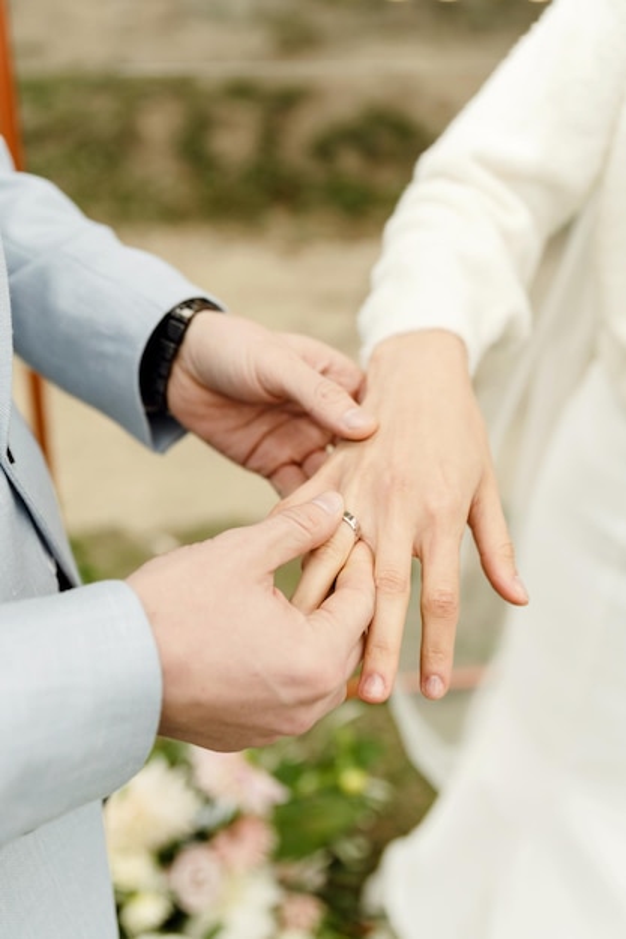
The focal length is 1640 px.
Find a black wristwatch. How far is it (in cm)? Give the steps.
Location: (165, 353)
Opposite edges: (146, 411), (194, 297)
Size in pixels = √((194 − 146)² + (411 − 297)²) = 124 px
Physical size ≈ 5.8 cm
Distance = focal length × physical size / size in pixels = 1640 × 5.8 / 124 = 76.7 cm
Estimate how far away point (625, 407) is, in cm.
81.2
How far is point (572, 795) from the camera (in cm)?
87.6
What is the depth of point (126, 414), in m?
0.778
